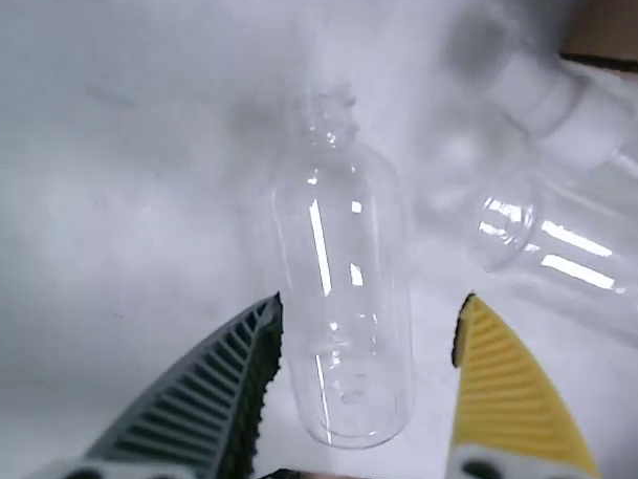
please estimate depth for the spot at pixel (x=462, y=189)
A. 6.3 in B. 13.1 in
A
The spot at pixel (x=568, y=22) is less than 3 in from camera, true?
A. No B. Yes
A
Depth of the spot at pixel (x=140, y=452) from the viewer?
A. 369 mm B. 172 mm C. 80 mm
C
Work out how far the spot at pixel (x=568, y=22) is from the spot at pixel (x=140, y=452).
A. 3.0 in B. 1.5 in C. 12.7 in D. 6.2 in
D
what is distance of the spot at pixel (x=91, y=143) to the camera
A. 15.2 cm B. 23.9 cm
A
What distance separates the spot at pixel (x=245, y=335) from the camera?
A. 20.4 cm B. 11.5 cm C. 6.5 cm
B
